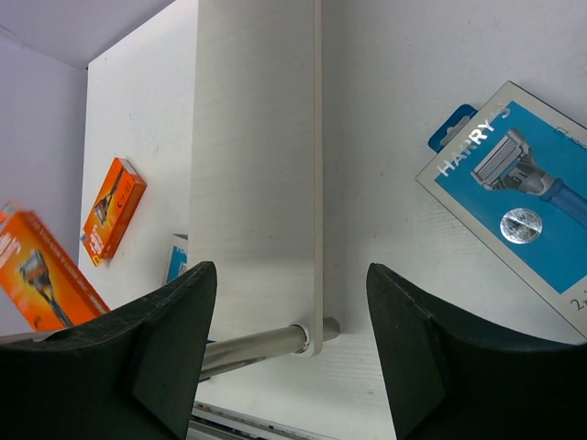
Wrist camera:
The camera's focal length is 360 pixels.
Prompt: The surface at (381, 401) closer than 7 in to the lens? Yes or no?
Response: no

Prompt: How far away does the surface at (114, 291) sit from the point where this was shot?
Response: 69.2 cm

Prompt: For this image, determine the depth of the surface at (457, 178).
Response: 31.8 cm

